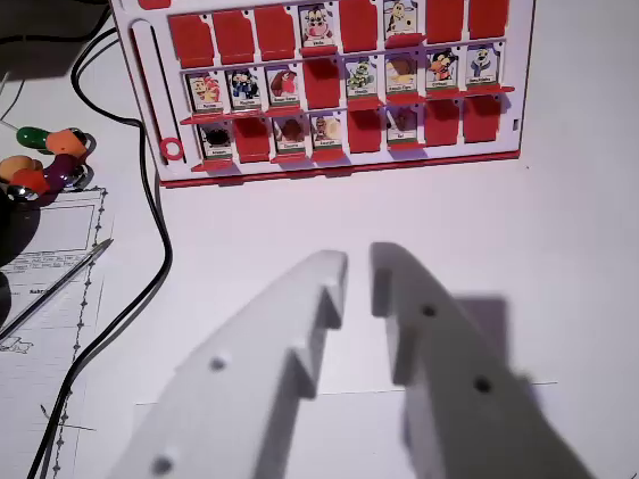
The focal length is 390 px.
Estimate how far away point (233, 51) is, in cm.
30.1
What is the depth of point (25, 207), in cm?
35.4
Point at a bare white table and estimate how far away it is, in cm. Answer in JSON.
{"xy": [596, 253], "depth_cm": 29.9}
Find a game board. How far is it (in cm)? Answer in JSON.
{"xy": [334, 69], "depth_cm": 30.6}
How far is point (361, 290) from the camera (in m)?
0.302
